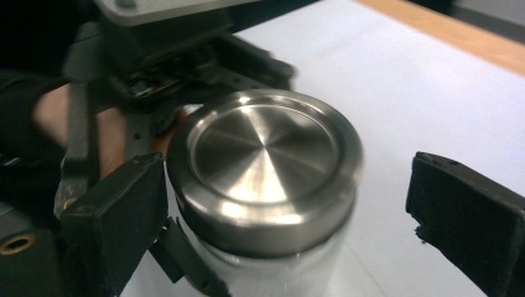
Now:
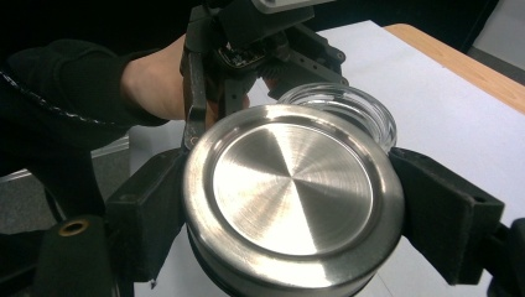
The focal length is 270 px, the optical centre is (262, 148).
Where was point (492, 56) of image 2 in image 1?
[477, 13]
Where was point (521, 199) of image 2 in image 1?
[516, 166]
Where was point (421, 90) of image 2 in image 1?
[397, 61]
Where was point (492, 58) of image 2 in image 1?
[477, 16]
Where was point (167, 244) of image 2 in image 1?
on the gripper
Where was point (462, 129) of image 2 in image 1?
[445, 97]
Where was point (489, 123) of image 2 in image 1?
[473, 85]
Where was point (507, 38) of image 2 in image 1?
out of view
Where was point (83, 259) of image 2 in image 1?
on the gripper
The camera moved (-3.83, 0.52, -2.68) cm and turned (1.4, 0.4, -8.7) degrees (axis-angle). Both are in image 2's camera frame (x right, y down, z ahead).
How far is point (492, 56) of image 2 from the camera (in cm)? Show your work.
In image 1: (477, 13)
Lens distortion: small
Corrected for the turn = (477, 13) rotated by (-1.4, -0.4, 8.7) degrees = (489, 55)
Parallax in x = 489 - 492 = -3 px, too small to triangulate
Estimated depth ~ 153.3 cm
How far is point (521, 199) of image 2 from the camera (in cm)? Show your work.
In image 1: (516, 166)
Lens distortion: small
Corrected for the turn = (516, 166) rotated by (-1.4, -0.4, 8.7) degrees = (507, 210)
Parallax in x = 507 - 521 = -14 px
Pixels from centre = 507 - 262 = 245 px
Depth = (focal length * move right - pixels from centre * move ahead) / parallax = (270 * (-3.83) - 245 * (-2.68)) / (-14) = (-1034.1 - (-656.6)) / (-14) = -377.5 / (-14) = 27.0 cm
